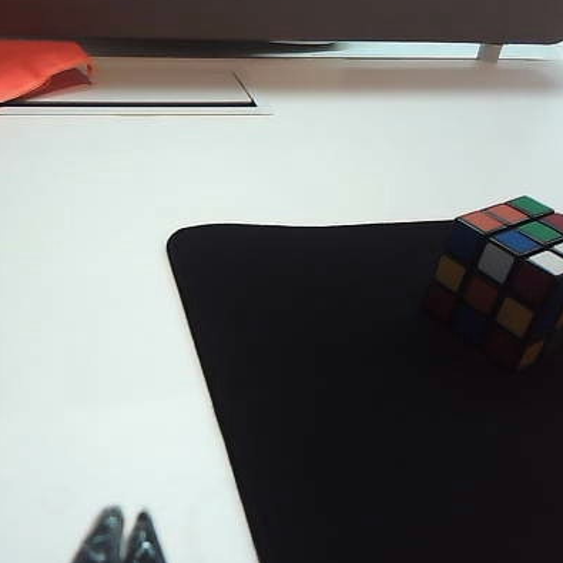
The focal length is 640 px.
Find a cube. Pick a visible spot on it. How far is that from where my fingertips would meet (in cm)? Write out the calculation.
Where the fingertips would meet: at (127, 536), depth ~ 9.5 cm
Cube: at (522, 267), depth ~ 29.3 cm
Ahead = object depth - fingertip depth = 29.3 - 9.5 = 19.8 cm
Right of the fingertips ~ 15.9 cm
Down from the fingertips ~ -4.2 cm
Total distance = sqrt(ahead**2 + right**2 + down**2) = sqrt(19.8**2 + 15.9**2 + (-4.2)**2) = 25.7 cm
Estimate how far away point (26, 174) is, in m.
0.451
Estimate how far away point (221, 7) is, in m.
0.649
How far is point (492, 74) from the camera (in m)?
0.707
